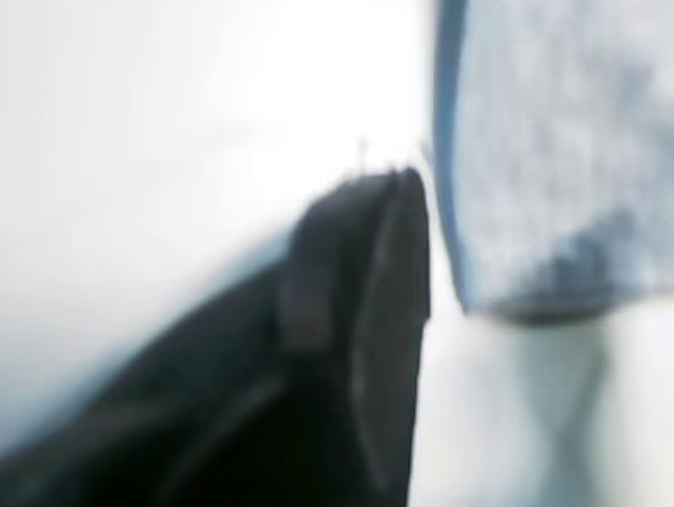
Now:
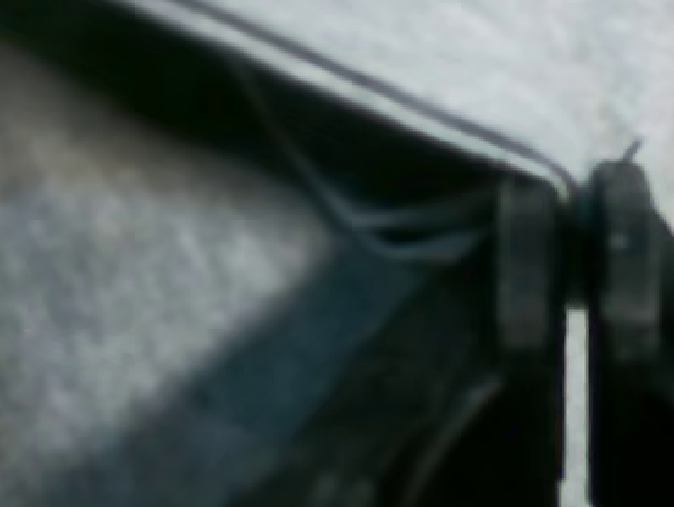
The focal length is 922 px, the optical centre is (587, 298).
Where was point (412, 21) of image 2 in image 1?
out of view
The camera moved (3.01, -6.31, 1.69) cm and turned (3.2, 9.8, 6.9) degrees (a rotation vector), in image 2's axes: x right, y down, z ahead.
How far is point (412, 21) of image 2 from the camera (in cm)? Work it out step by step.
In image 1: out of view, so can't triangulate
Depth by eye ≈ 12.1 cm
